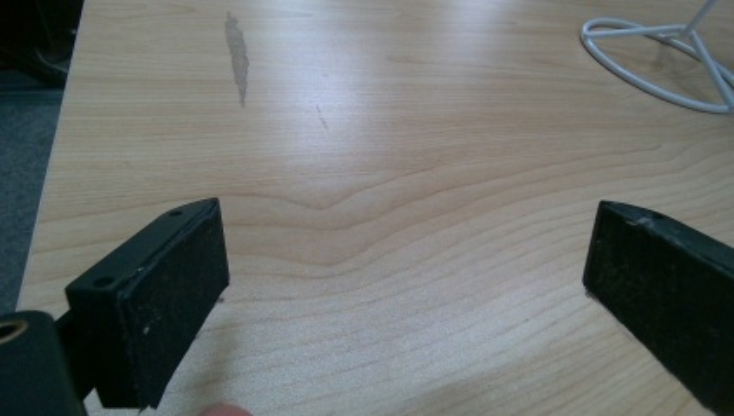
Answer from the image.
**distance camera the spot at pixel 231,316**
About 11.2 centimetres

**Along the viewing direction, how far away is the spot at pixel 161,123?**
About 15.6 centimetres

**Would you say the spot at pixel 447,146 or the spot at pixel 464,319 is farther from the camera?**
The spot at pixel 447,146

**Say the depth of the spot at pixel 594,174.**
About 19.4 centimetres

